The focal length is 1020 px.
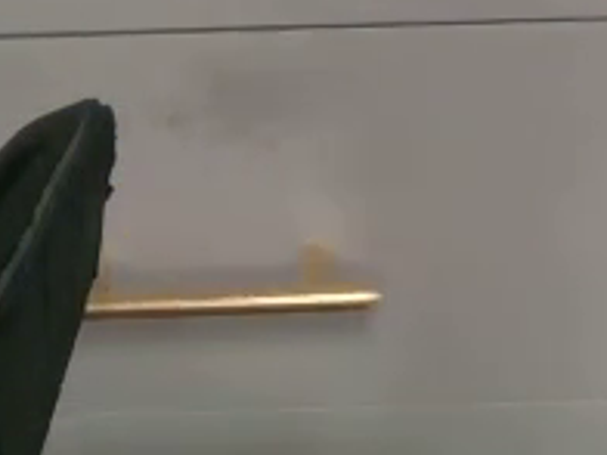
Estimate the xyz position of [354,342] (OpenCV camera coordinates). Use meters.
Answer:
(0.026, 0.056, 0.510)

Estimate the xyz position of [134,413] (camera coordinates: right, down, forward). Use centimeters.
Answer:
(-8.7, 9.6, 55.5)

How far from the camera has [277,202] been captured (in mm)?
440

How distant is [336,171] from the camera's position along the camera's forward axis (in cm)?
42.6

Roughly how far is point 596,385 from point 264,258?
0.668 ft

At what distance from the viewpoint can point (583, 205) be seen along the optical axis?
44.1 centimetres

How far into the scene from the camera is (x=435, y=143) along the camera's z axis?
414mm

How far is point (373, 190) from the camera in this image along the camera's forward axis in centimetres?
43.3

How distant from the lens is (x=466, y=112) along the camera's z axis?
1.319 feet

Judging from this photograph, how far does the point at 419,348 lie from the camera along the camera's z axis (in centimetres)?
51.4

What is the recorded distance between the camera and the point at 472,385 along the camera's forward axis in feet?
1.774

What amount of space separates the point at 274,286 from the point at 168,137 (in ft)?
0.330

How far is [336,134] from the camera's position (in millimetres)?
411

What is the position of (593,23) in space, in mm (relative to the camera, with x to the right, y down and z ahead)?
(108, -77, 368)
